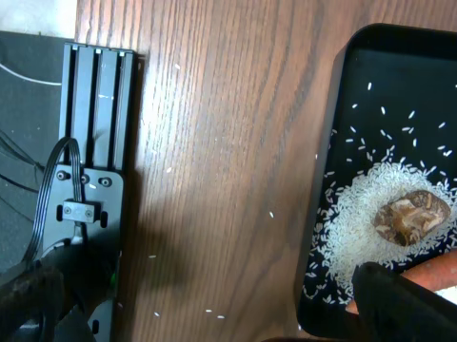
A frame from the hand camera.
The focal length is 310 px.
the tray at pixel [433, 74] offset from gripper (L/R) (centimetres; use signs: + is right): 19.8
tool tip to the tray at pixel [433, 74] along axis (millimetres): 210
